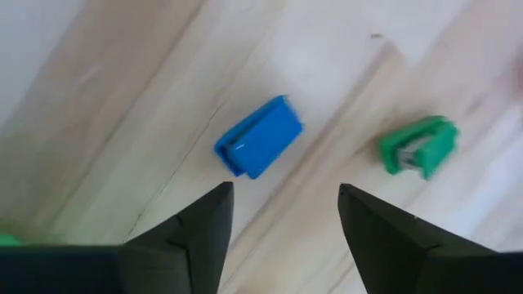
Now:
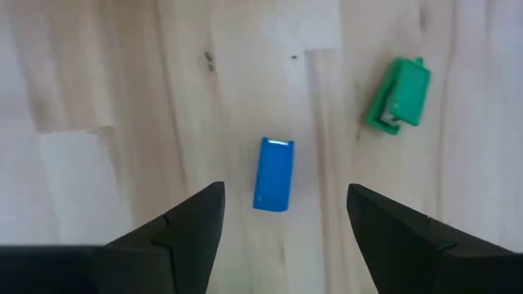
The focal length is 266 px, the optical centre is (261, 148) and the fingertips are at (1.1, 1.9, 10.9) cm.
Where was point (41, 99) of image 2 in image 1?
out of view
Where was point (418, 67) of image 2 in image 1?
[451, 135]
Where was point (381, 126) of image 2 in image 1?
[389, 158]
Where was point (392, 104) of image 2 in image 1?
[421, 146]
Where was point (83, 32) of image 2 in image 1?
out of view
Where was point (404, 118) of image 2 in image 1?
[424, 167]
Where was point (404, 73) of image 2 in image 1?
[442, 131]
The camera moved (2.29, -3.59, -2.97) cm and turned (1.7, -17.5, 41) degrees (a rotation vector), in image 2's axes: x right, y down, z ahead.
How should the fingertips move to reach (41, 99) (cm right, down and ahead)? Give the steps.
Same point in image 1: out of view, so can't triangulate
Estimated depth: about 14.3 cm
Right of the camera: about -12.0 cm
Down from the camera: about -2.7 cm
Offset = (right, down, depth) - fingertips = (-12.0, -2.7, 14.3) - (1.1, 1.9, 10.9) = (-13.1, -4.6, 3.4) cm
Would closing now pinch that exact spot? no
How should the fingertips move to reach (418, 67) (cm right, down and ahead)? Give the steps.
Same point in image 1: (451, 135)
Lens distortion: small
With the camera's turn undone = (451, 135) rotated by (-1.7, 17.5, -41) degrees = (524, -51)
Parallax in y = -51 - 67 = -118 px
Pixels from centre = -51 - 148 = -199 px
Depth = (focal length * move down - pixels from centre * move ahead) / parallax = (266 * (-3.59) - (-199) * (-2.97)) / (-118) = (-954.94 - 591.03) / (-118) = -1545.97 / (-118) = 13.1 cm
Right of the camera = (x - centre x) * depth / focal length = (418 - 261) * 13.1 / 266 = 7.7 cm
Down from the camera = (y - centre y) * depth / focal length = (67 - 148) * 13.1 / 266 = -4.0 cm
Offset = (right, down, depth) - fingertips = (7.7, -4.0, 13.1) - (1.1, 1.9, 10.9) = (6.6, -5.9, 2.2) cm
Would closing now pinch that exact spot? no
